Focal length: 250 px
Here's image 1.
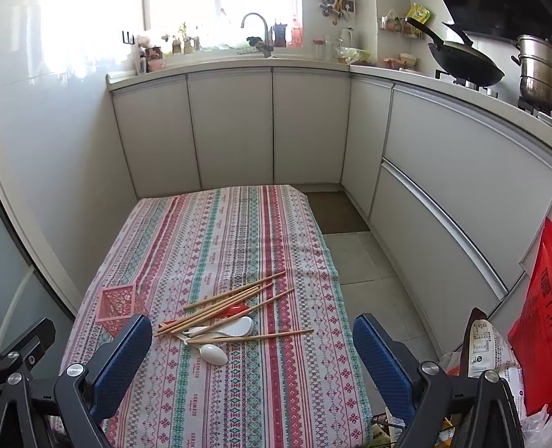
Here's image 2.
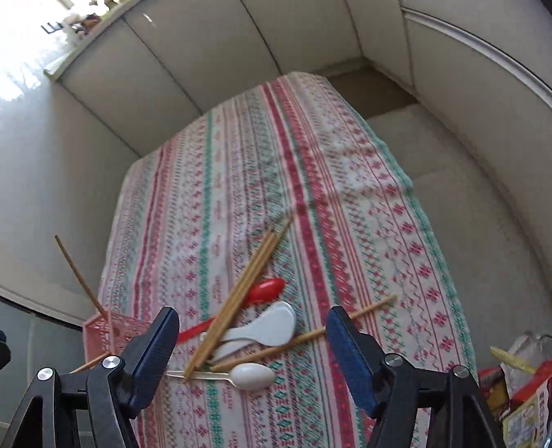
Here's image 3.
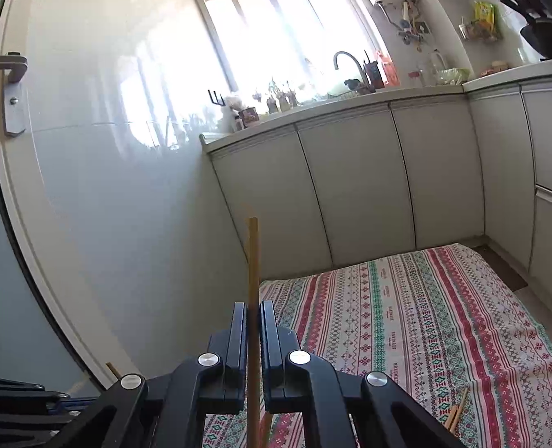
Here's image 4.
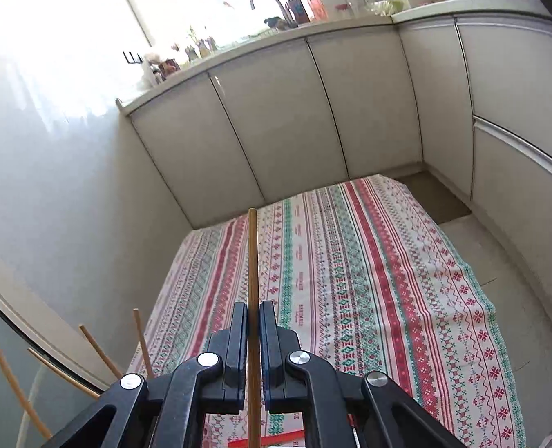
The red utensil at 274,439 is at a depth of 215 millimetres.
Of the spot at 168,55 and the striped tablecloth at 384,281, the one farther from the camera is the spot at 168,55.
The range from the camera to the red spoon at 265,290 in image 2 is 300 millimetres.
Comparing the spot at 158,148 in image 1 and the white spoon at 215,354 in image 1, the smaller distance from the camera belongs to the white spoon at 215,354 in image 1.
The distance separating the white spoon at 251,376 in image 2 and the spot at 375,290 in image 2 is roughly 173 millimetres.
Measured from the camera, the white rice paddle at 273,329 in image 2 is 269 millimetres away.
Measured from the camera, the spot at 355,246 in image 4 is 443 millimetres away.
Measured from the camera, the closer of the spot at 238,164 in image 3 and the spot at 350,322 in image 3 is the spot at 350,322 in image 3.
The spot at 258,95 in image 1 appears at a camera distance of 1103 millimetres.
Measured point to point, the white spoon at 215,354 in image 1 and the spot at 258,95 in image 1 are 1114 millimetres apart.
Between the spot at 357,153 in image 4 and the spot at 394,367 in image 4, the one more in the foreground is the spot at 394,367 in image 4.
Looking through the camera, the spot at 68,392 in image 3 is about 205 millimetres away.
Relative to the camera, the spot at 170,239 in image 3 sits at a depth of 715 millimetres.
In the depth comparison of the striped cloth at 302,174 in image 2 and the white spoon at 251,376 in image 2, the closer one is the white spoon.
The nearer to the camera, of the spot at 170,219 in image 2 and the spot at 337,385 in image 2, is the spot at 337,385 in image 2.
